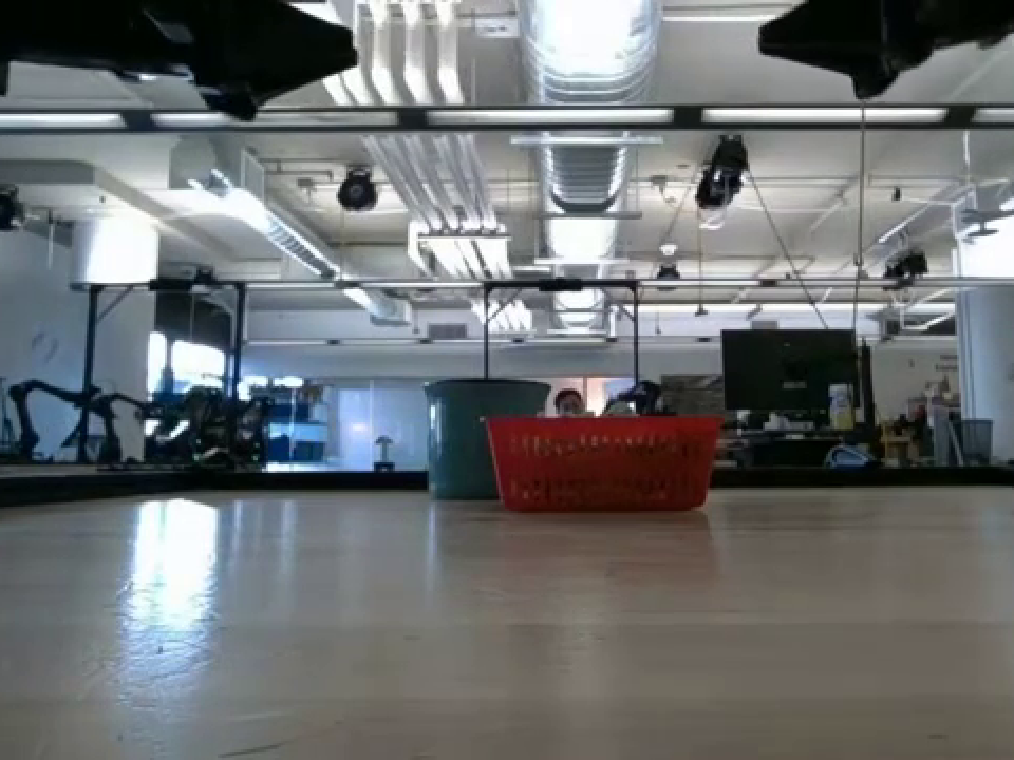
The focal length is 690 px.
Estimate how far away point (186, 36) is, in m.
0.363
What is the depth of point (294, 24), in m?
0.422
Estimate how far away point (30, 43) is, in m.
0.402
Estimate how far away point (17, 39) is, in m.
0.399
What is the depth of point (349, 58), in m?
0.468
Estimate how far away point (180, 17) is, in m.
0.351
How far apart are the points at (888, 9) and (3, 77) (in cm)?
52.2
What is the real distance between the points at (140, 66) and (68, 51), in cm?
3.7
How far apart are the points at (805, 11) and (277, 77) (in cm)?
34.4
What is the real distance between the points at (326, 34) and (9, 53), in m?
0.183
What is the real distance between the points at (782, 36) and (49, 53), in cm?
44.2
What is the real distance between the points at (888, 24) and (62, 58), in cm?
48.6
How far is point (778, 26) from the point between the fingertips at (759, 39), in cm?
1.6
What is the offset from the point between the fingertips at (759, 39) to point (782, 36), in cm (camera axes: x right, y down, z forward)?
1.1, 0.6, -1.4
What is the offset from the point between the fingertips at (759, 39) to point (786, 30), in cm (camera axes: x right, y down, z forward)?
1.3, 0.3, -1.6
